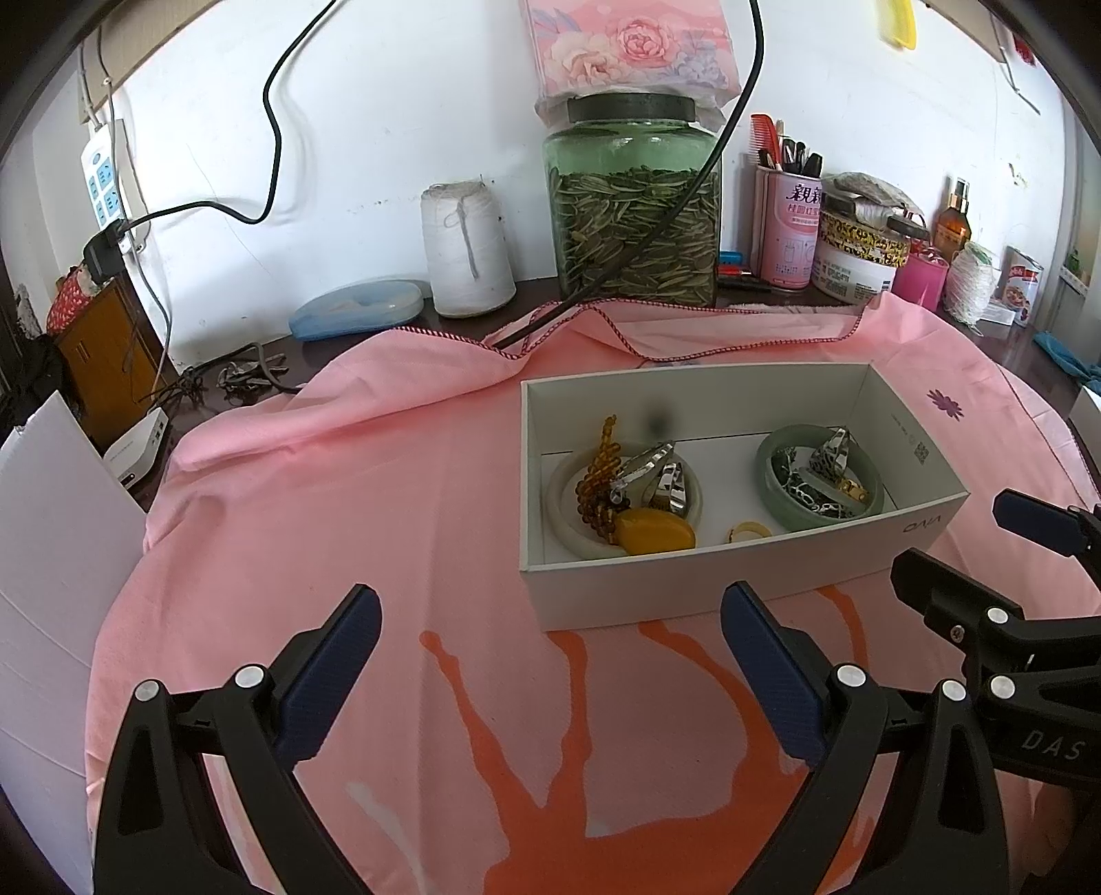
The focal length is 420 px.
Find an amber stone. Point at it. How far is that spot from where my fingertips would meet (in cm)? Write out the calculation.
Where the fingertips would meet: pixel (551, 578), depth ~ 13.1 cm
Amber stone: pixel (654, 532), depth ~ 15.5 cm
Forward = object depth - fingertip depth = 15.5 - 13.1 = 2.4 cm
Right of the fingertips ~ 3.9 cm
Down from the fingertips ~ -1.1 cm
Total distance = sqrt(forward**2 + right**2 + down**2) = sqrt(2.4**2 + 3.9**2 + (-1.1)**2) = 4.7 cm
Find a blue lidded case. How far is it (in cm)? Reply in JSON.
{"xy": [358, 310], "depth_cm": 35.1}
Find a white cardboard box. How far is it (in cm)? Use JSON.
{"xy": [711, 581], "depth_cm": 12.8}
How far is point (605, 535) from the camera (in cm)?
16.1
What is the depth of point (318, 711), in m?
0.068
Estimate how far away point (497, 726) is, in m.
0.126
